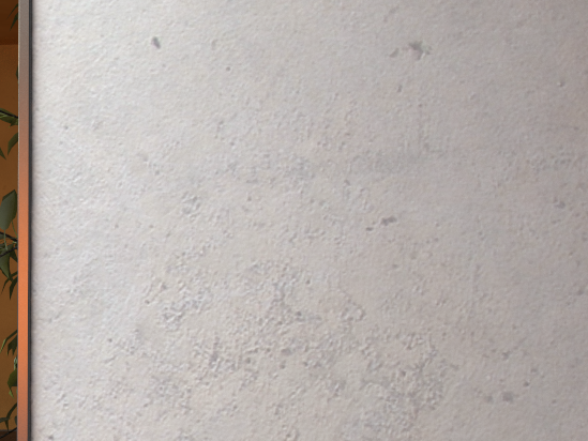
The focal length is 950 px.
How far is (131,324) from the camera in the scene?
1558 millimetres

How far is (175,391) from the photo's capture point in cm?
155

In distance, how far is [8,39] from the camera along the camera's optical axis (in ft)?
23.6

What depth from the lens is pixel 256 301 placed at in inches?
61.0

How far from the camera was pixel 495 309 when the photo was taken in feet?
5.02

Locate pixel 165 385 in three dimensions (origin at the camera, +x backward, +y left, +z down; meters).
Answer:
(-1.55, 0.21, 0.27)

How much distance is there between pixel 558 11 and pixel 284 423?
80 cm

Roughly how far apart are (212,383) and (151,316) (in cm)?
15

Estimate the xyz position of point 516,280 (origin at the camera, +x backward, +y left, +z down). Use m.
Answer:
(-1.53, -0.35, 0.10)

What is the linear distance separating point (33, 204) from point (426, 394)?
0.71m

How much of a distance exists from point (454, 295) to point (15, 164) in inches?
250

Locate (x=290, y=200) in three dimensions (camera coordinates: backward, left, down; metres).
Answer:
(-1.55, 0.01, -0.03)

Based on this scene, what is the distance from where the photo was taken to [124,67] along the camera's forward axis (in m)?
1.57

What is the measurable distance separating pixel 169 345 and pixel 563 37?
810 millimetres

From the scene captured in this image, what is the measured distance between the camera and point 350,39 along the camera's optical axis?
1.55 meters

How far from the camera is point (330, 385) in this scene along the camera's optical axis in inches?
60.6

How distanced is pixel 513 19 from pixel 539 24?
0.14 feet

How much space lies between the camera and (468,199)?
1536 millimetres
